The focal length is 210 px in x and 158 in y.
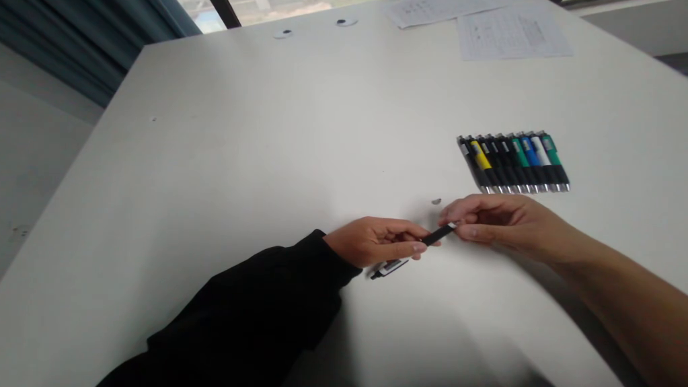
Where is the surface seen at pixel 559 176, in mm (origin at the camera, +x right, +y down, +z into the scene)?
(313, -32, 318)

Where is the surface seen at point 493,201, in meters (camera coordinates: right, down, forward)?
(0.157, 0.011, 0.229)

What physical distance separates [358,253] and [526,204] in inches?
7.21

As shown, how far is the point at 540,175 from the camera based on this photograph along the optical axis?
322 mm

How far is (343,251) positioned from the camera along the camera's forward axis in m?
0.226

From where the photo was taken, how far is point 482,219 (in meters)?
0.259

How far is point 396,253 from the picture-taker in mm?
221

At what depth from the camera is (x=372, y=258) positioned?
221mm

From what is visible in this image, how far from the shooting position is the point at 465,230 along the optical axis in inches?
8.31

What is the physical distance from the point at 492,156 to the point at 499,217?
0.162 metres

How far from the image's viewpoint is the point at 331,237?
0.243 m

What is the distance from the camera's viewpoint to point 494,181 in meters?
0.324

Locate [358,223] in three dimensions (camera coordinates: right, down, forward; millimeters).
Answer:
(17, 47, 247)

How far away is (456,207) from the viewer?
0.231 metres
